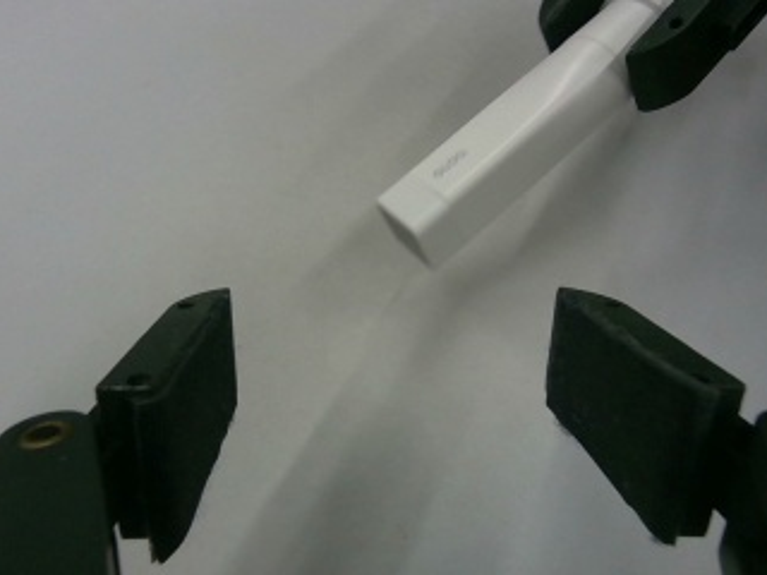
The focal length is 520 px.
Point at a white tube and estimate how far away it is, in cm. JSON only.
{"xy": [511, 142], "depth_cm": 11.1}
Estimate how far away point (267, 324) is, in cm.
15.8
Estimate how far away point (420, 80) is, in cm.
24.3
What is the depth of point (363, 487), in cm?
12.9
